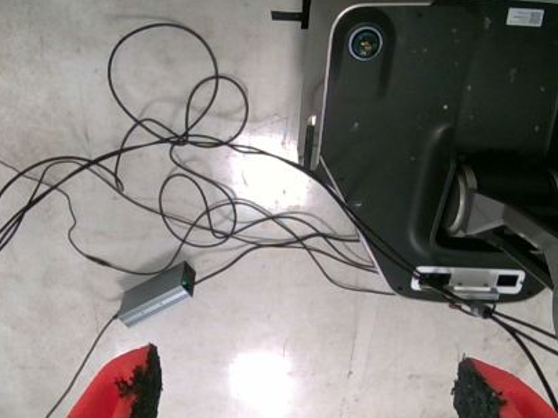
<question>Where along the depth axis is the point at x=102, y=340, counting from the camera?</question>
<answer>1.52 m</answer>
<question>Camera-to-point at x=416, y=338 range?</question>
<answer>1.56 m</answer>
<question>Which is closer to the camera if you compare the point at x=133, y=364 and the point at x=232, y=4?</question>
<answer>the point at x=133, y=364</answer>
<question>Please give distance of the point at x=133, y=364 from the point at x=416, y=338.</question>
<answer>1.57 m</answer>
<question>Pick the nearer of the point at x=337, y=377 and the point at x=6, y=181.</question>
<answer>the point at x=6, y=181</answer>
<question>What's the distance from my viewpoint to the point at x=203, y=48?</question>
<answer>1.08 m</answer>
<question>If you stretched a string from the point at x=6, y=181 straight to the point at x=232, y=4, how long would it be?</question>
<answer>0.66 m</answer>
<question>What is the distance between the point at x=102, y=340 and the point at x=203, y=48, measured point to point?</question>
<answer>0.90 m</answer>
